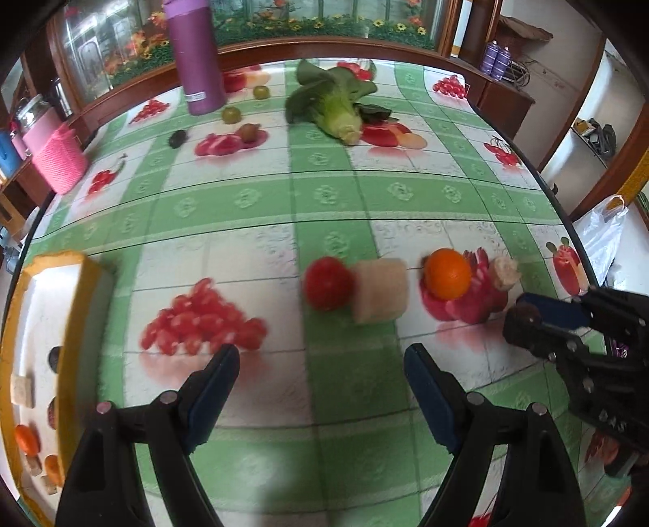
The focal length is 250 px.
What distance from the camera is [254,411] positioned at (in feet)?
0.417

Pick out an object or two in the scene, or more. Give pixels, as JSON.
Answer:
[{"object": "yellow-rimmed tray", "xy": [71, 283]}]

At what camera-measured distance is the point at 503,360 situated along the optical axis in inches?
5.59

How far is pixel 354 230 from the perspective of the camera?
18.4 centimetres

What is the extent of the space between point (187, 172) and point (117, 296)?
0.463 ft

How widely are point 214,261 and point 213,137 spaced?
0.595ft

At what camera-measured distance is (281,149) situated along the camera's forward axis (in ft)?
0.752

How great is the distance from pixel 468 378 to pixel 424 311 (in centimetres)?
5.7

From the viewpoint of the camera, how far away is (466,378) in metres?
0.137

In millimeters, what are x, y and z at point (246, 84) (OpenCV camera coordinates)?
(-125, -327, 309)

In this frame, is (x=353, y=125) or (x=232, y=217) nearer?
(x=232, y=217)

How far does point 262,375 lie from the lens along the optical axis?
13.7 centimetres

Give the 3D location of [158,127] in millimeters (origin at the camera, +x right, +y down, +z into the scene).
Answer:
(-253, -236, 273)

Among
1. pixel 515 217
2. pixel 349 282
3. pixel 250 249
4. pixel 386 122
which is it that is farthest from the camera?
pixel 386 122

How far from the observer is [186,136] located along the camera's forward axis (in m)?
0.249

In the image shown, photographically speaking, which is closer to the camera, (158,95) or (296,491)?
(296,491)

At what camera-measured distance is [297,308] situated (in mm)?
156

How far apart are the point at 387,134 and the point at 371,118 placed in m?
0.034
